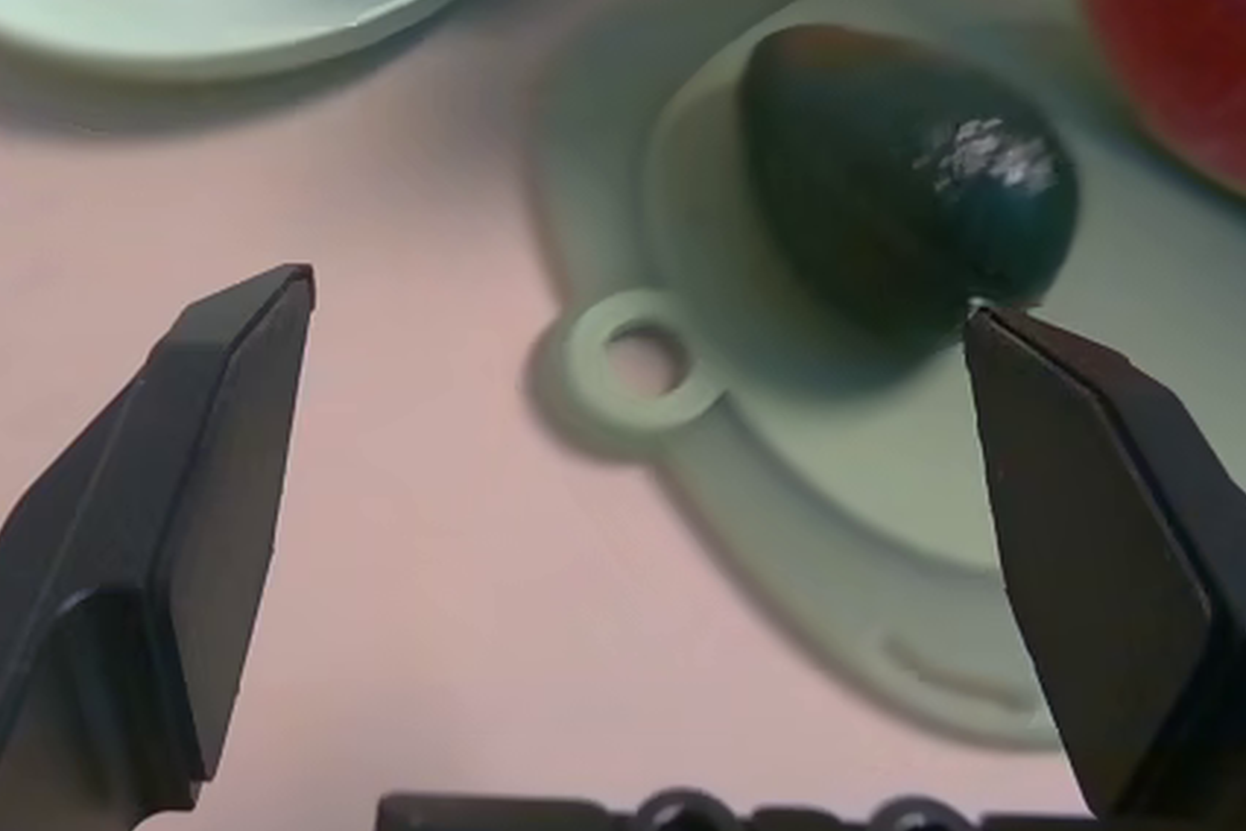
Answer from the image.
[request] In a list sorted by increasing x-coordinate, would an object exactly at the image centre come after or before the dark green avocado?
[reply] before
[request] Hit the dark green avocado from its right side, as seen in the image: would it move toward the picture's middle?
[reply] yes
